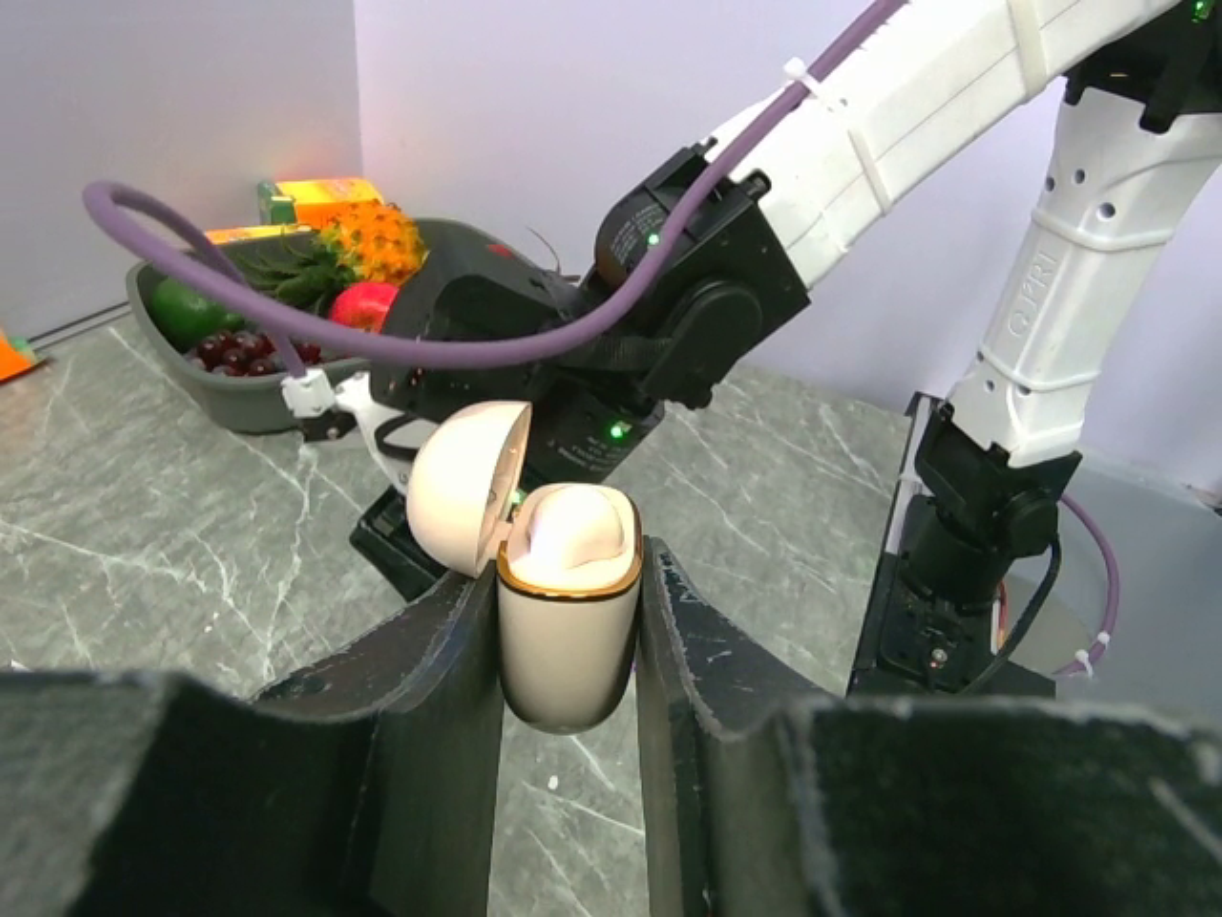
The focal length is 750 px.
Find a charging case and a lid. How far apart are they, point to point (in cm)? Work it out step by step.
Charging case: pixel (566, 549), depth ≈ 11.2 cm
Lid: pixel (468, 467), depth ≈ 11.0 cm
Offset in the image plane ≈ 1.9 cm
Depth offset = 11.2 − 11.0 = 0.2 cm
Straight-line distance = √(offset in the image plane² + depth offset²) = √(1.9² + 0.2²) = 1.9 cm
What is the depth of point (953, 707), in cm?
3.4
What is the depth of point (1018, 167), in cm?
63.5
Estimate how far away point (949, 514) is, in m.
0.495
